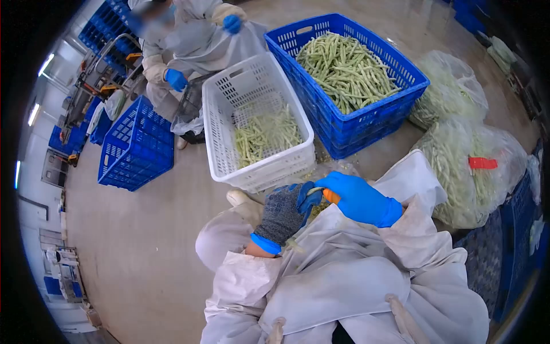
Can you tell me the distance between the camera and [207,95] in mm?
768

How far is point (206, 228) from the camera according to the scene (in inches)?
18.28

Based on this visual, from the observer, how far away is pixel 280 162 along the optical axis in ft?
2.241

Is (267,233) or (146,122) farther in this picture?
(146,122)

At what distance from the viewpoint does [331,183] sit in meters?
0.293

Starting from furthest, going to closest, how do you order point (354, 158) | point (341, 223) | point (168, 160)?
1. point (168, 160)
2. point (354, 158)
3. point (341, 223)

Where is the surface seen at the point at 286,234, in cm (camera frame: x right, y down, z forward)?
(-0.1, 9.2, 29.9)

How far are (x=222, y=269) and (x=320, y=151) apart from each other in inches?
29.58

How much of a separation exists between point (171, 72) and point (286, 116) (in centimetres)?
67.5

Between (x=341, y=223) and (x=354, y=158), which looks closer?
(x=341, y=223)

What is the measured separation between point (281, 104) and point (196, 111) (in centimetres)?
61.0

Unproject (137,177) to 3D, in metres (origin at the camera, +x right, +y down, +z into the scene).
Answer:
(-1.114, -0.026, 0.974)

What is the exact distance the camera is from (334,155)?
0.833 metres

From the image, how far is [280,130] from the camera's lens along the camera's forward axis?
0.911 metres

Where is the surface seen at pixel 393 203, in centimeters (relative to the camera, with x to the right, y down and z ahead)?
(17.8, 3.7, 25.4)

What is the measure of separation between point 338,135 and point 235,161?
55.1cm

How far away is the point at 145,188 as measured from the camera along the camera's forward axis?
109.2cm

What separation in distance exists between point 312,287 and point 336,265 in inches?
2.47

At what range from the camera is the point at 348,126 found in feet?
1.774

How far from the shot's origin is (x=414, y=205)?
0.227 meters

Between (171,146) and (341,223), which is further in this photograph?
(171,146)

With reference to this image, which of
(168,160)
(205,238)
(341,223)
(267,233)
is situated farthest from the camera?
(168,160)

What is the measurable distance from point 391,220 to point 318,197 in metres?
0.142
